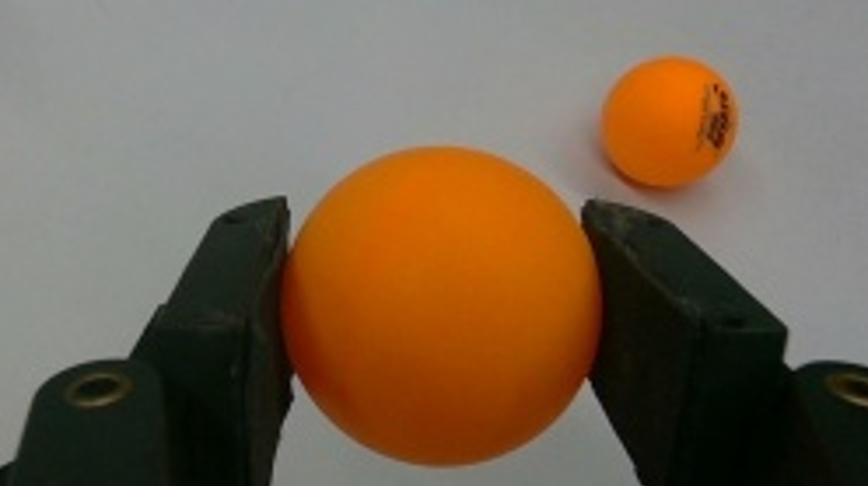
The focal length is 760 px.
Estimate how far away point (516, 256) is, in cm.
7.4
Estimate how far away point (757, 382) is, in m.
0.070
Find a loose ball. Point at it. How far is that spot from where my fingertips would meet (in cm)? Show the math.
Where the fingertips would meet: pixel (433, 260), depth: about 11.2 cm
Loose ball: pixel (673, 120), depth: about 21.9 cm
Ahead = object depth - fingertip depth = 21.9 - 11.2 = 10.7 cm
Right of the fingertips: about 7.8 cm
Down from the fingertips: about -3.4 cm
Straight-line distance = sqrt(ahead^2 + right^2 + down^2) = sqrt(10.7^2 + 7.8^2 + (-3.4)^2) = 13.7 cm
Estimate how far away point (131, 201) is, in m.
0.225
